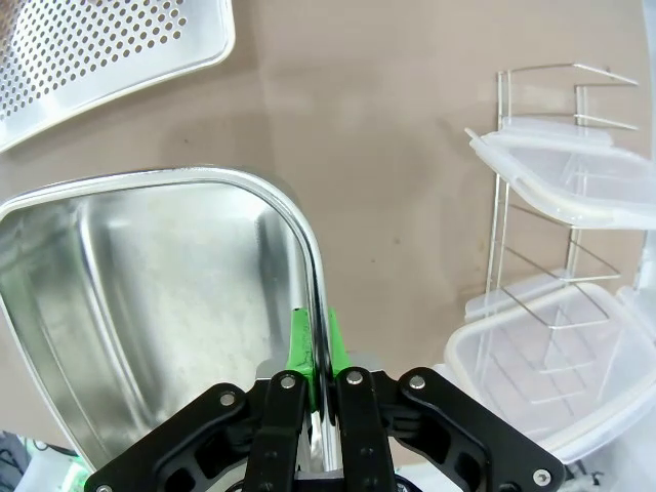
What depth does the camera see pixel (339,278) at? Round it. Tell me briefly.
33 cm.

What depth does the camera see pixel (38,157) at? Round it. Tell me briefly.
28 cm.

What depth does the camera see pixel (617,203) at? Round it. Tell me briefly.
15 cm.

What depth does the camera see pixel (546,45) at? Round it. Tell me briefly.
26 cm.

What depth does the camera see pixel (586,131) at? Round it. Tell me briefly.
28 cm.

